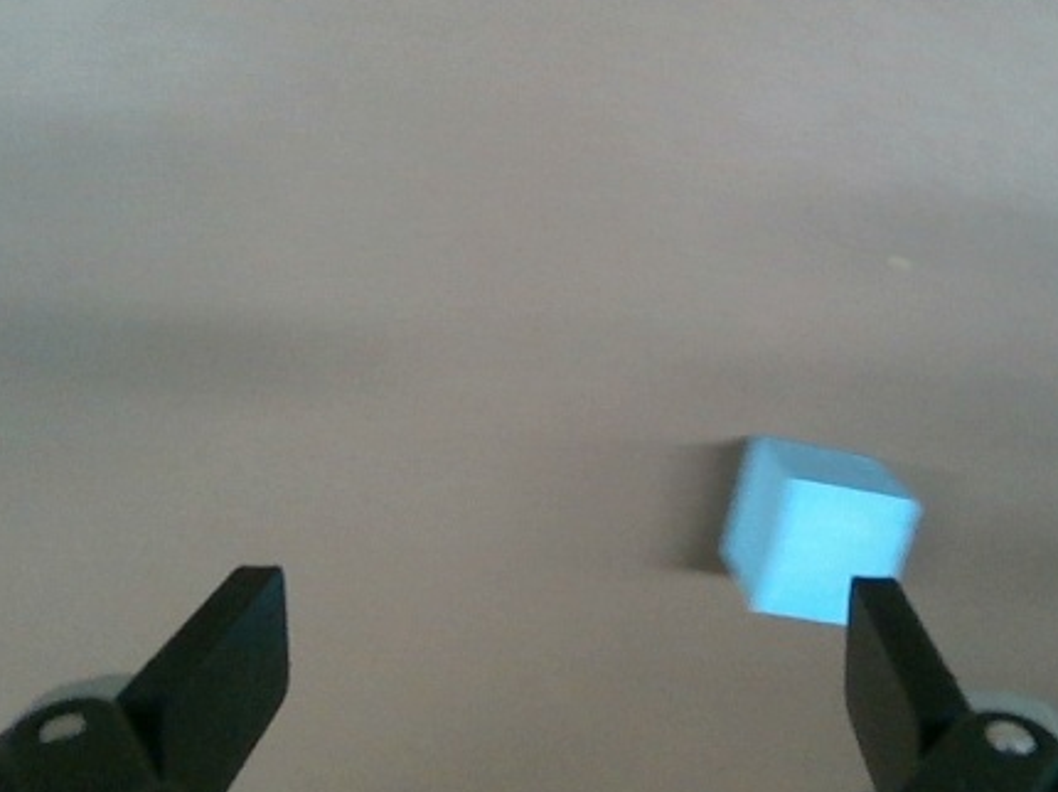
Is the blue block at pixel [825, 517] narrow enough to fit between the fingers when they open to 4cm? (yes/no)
No.
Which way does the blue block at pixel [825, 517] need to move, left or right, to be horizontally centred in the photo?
Left.
